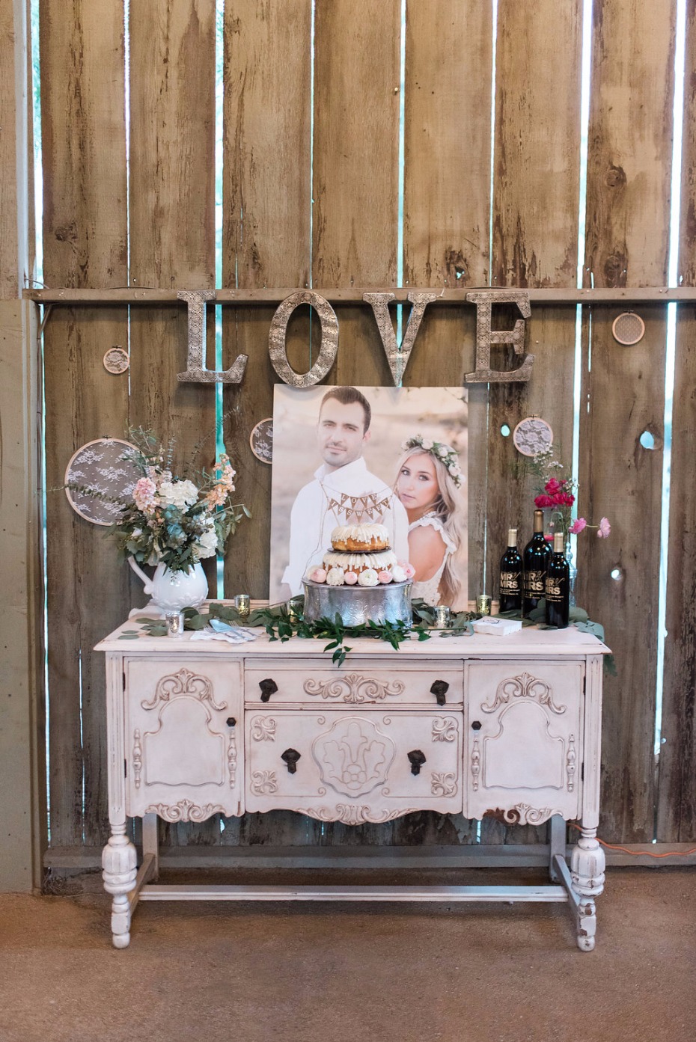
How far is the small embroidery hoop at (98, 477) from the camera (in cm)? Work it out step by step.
Endpoints: (103, 438), (102, 526)
Actual span ≈ 31.6 cm
Span in the image = sqrt((103 - 102)^2 + (526 - 438)^2) = 88 px
Focal length ≈ 730 px
Distance = focal length * actual span / span in the image = 730 * 31.6 / 88 = 262.1 cm
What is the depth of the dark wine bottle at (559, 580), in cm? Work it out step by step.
Endpoints: (558, 532), (557, 627)
Actual span ≈ 30.3 cm
Span in the image = sqrt((558 - 557)^2 + (627 - 532)^2) = 95 px
Distance = focal length * actual span / span in the image = 730 * 30.3 / 95 = 232.8 cm
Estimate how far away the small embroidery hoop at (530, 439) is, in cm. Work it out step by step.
Endpoints: (533, 416), (533, 457)
Actual span ≈ 14.6 cm
Span in the image = 457 - 416 = 41 px
Distance = focal length * actual span / span in the image = 730 * 14.6 / 41 = 260.0 cm
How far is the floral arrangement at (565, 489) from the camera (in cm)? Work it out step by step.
Endpoints: (536, 454), (603, 538)
Actual span ≈ 36.4 cm
Span in the image = sqrt((603 - 536)^2 + (538 - 454)^2) = 107 px
Distance = focal length * actual span / span in the image = 730 * 36.4 / 107 = 248.3 cm
